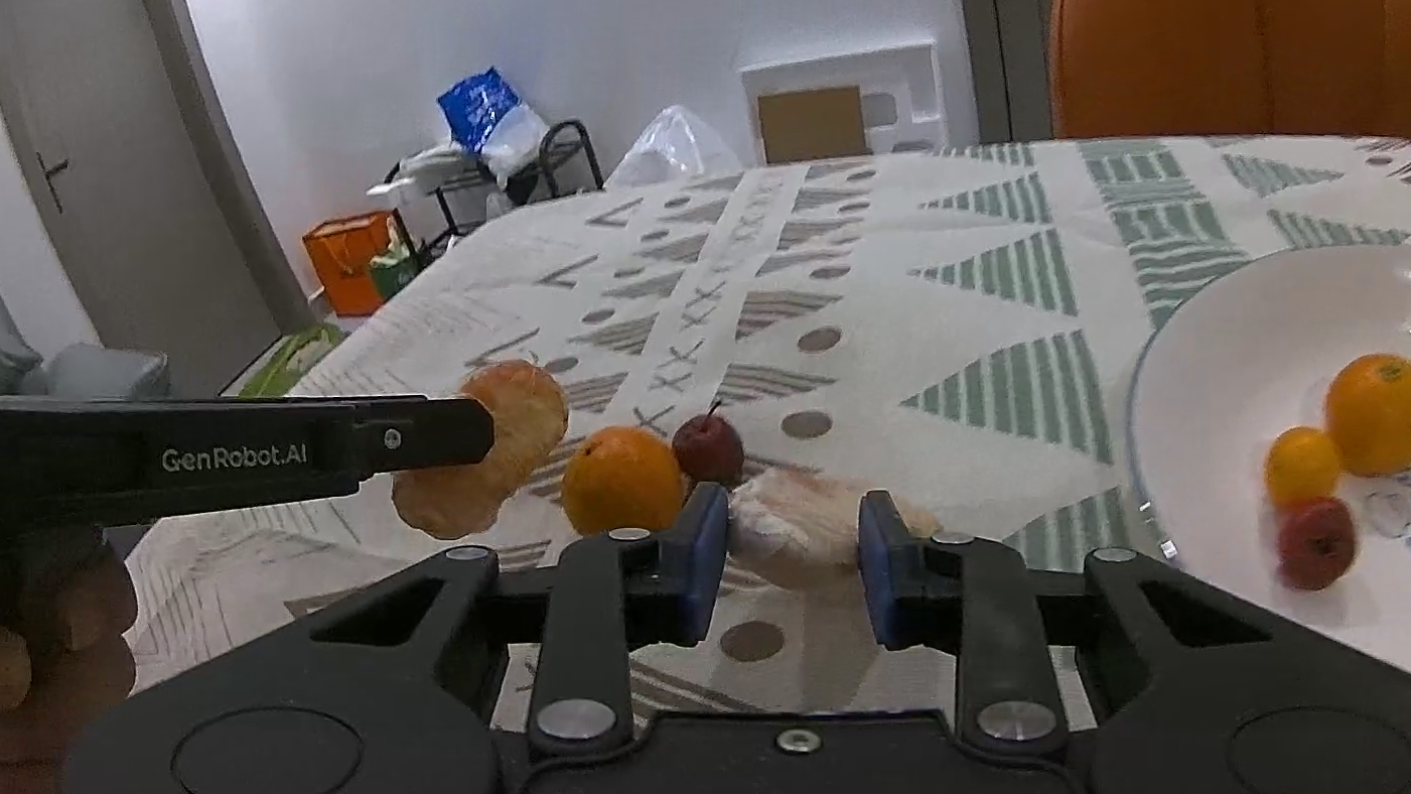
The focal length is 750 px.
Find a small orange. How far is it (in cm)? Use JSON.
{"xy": [622, 478], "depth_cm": 22.7}
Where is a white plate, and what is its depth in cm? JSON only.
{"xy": [1243, 364], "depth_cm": 21.8}
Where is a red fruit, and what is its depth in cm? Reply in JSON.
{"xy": [1316, 532], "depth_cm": 15.3}
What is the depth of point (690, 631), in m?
0.09
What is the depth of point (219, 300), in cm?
209.8
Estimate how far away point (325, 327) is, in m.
2.34
